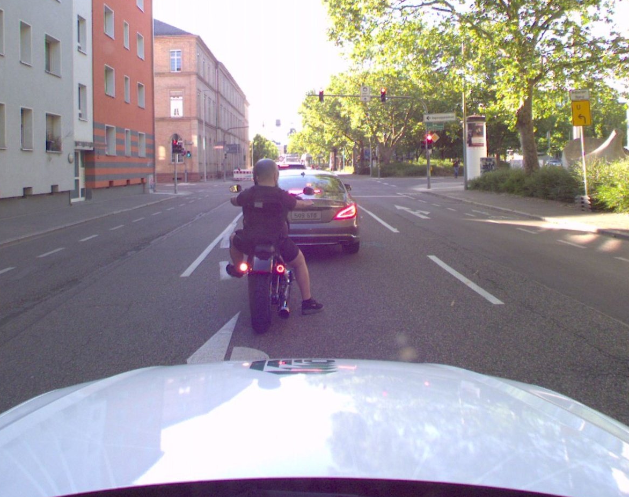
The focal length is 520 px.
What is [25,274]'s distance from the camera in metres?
7.72

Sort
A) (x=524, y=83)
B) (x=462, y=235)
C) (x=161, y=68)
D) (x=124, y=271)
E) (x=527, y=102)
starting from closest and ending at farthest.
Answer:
(x=124, y=271) → (x=462, y=235) → (x=524, y=83) → (x=527, y=102) → (x=161, y=68)

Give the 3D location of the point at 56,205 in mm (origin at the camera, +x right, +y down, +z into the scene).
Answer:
(-9455, -1566, 18470)

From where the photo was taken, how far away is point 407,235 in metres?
11.1

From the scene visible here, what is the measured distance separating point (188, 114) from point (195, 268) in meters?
41.9

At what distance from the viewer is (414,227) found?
40.9 feet

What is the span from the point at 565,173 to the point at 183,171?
36918 millimetres

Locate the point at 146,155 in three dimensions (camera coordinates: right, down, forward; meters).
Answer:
(-9.73, -5.32, 29.02)

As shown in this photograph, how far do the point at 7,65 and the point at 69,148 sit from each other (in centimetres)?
478

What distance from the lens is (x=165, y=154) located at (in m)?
47.1

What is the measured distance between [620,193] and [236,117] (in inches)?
2656

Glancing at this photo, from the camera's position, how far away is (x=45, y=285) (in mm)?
7065

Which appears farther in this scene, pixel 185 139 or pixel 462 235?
pixel 185 139

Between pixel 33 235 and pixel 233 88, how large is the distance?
64.7 metres

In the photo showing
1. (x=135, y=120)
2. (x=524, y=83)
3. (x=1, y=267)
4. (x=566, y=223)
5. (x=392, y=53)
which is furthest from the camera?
(x=135, y=120)

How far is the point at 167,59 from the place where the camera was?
1802 inches

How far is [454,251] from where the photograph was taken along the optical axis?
9.18m

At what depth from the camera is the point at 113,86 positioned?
2344 cm

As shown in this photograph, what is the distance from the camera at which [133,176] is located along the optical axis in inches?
1050

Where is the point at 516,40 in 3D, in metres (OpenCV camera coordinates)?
(6.92, -7.08, 17.39)

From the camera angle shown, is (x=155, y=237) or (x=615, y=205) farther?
(x=615, y=205)

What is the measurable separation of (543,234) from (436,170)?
41721 millimetres

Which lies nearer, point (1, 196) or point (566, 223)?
point (566, 223)
